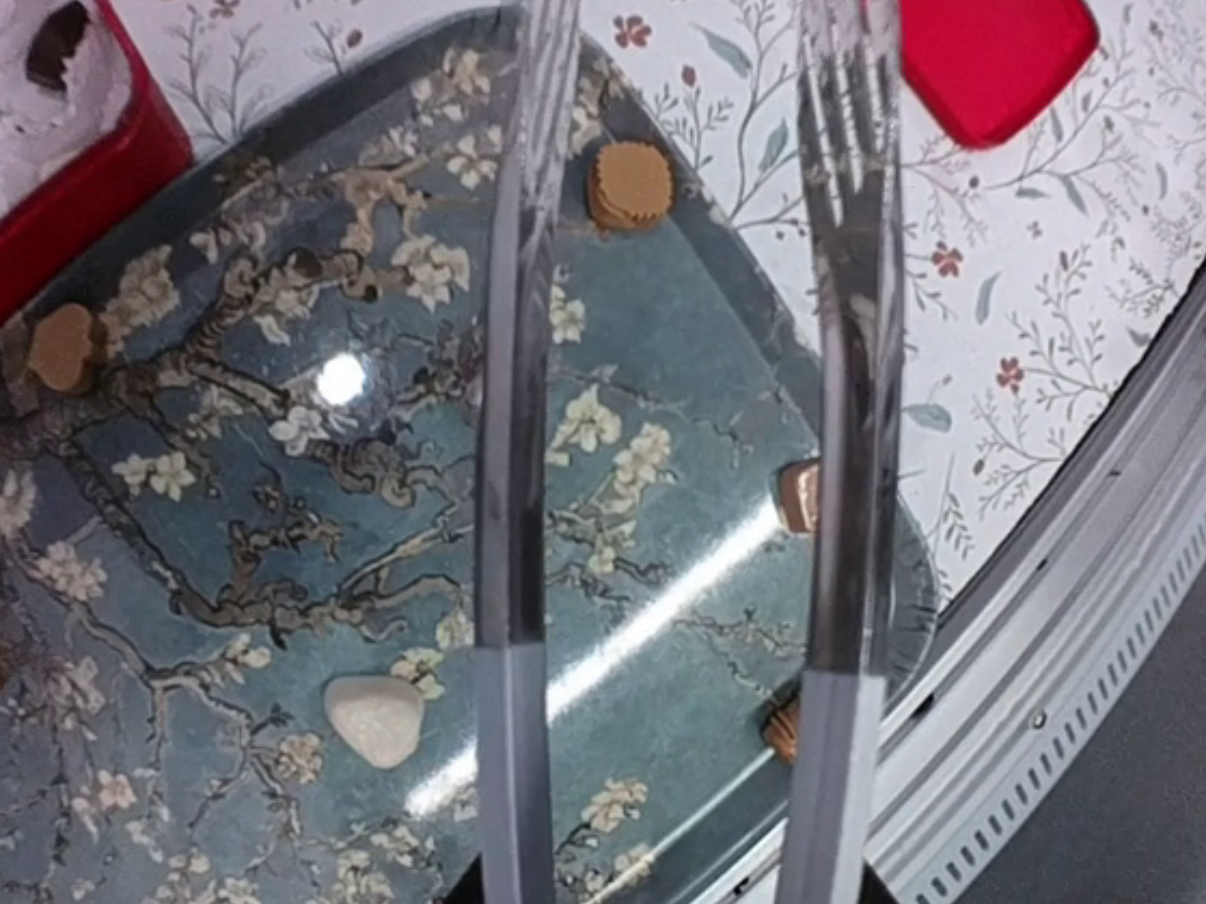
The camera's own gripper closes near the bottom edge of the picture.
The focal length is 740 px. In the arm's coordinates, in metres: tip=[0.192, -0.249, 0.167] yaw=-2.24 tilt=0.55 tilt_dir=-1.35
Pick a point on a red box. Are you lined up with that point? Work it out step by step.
Red box: pixel (143, 154)
Going straight down, the gripper lands at: (669, 859)
Error right in the image ≈ -0.117 m
Error up in the image ≈ 0.148 m
Image right, in the arm's axes = (cos(yaw), sin(yaw)) = (cos(-2.24), sin(-2.24)) = (-0.620, -0.784)
Image up, in the arm's axes = (-sin(yaw), cos(yaw)) = (0.784, -0.620)
Move = error right × image right + error up × image up = -0.117 × (-0.620, -0.784) + 0.148 × (0.784, -0.620) = (0.189, 0.000) m
New position = tip + move = (0.192, -0.249) + (0.189, 0.000) = (0.381, -0.249) m
Distance to move = √(0.189² + 0.000²) = 0.189 m
Lined up (within 0.02 m)? 0.189 ≥ 0.02, so no
